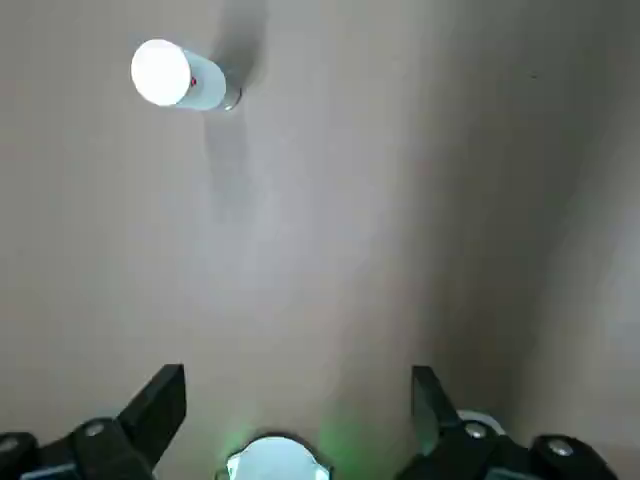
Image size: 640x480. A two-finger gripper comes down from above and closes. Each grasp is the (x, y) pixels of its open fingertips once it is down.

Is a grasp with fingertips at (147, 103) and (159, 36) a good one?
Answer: Yes

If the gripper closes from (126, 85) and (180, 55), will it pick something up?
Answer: No

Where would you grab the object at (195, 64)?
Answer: [[168, 116], [181, 36]]

